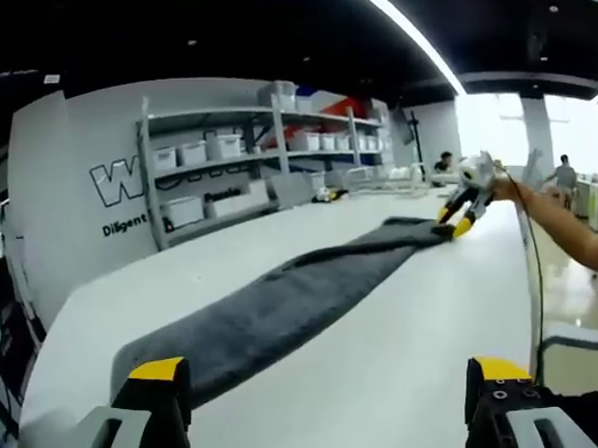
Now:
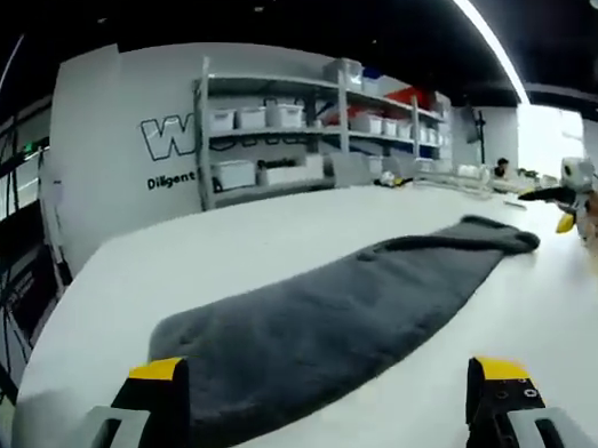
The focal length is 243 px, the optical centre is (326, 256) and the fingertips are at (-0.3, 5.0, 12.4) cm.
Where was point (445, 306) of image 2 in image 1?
[338, 307]
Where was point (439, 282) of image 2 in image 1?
[330, 289]
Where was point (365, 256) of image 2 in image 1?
[272, 276]
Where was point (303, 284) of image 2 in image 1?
[224, 306]
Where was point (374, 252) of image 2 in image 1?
[282, 270]
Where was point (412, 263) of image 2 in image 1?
[312, 275]
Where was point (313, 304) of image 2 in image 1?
[228, 321]
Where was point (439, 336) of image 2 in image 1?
[325, 334]
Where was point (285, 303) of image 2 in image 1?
[207, 323]
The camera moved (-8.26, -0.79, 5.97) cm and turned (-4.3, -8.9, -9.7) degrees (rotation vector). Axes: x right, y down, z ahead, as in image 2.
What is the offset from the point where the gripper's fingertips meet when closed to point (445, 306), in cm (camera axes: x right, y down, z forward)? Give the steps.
Same point in image 1: (338, 307)
Lens distortion: too large to triangulate
Depth by eye ~ 24.2 cm
Right of the camera ~ 13.2 cm
Down from the camera ~ 5.6 cm
From the fingertips = (right, down, depth) - fingertips = (13.2, 5.6, 24.2) - (-0.3, 5.0, 12.4) = (13.5, 0.6, 11.8) cm
Between the fingers? no
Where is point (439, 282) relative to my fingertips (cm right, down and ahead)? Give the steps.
Same point in image 1: (330, 289)
Lens distortion: too large to triangulate
Depth by eye ~ 28.8 cm
Right of the camera ~ 14.6 cm
Down from the camera ~ 3.5 cm
From the fingertips = (right, down, depth) - fingertips = (14.6, 3.5, 28.8) - (-0.3, 5.0, 12.4) = (14.9, -1.5, 16.4) cm
Between the fingers? no
